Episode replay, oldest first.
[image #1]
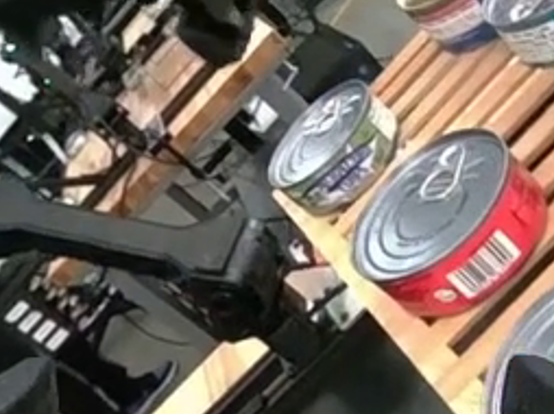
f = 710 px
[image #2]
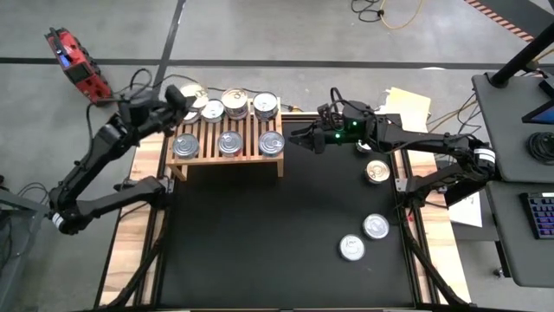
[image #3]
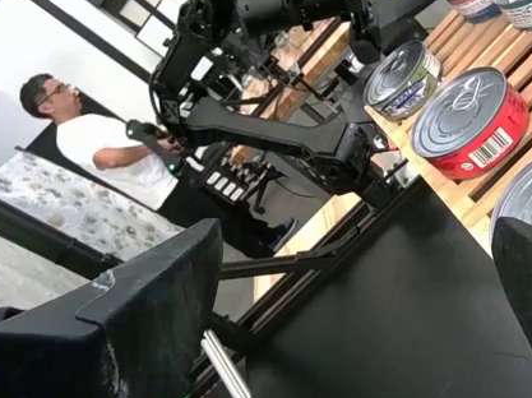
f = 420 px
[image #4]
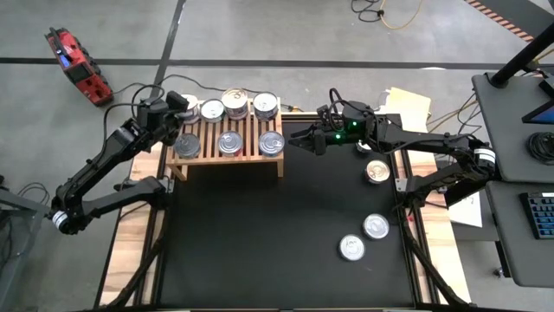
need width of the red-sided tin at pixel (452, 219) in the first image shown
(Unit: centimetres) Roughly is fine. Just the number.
8
